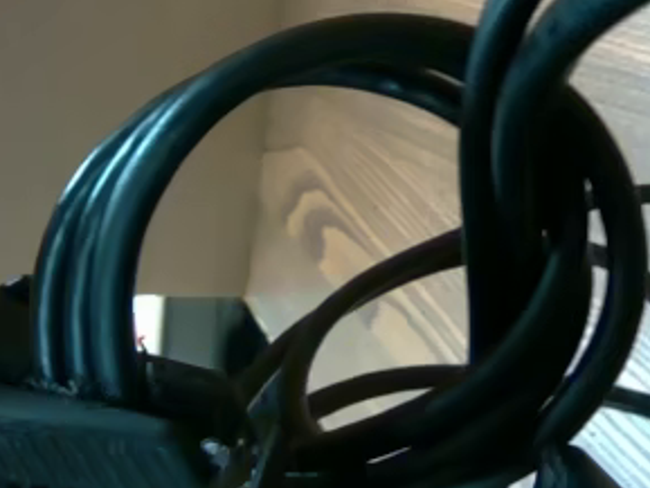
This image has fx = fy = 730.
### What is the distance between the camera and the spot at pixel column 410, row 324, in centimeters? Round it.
56 centimeters.

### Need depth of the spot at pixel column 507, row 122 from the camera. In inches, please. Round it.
4 inches.

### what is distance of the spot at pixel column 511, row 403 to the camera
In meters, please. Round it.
0.11 meters.

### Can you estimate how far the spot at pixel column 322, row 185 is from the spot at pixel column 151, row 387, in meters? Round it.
0.62 meters.

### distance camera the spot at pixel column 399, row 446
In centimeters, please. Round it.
11 centimeters.

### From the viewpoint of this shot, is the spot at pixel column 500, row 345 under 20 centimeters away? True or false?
True.

